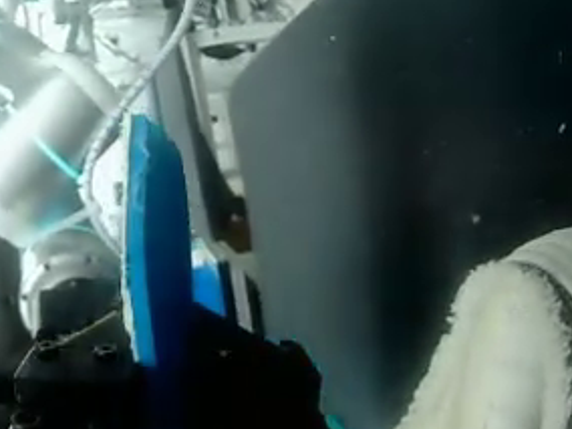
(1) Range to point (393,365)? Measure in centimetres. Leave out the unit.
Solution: 28.4
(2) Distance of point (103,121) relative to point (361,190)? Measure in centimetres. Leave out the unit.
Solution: 22.0
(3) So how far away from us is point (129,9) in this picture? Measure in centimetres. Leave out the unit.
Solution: 349.4
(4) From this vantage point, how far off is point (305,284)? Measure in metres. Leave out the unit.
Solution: 0.448
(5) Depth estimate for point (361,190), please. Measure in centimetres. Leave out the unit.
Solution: 29.2
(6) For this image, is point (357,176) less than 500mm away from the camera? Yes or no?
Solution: yes
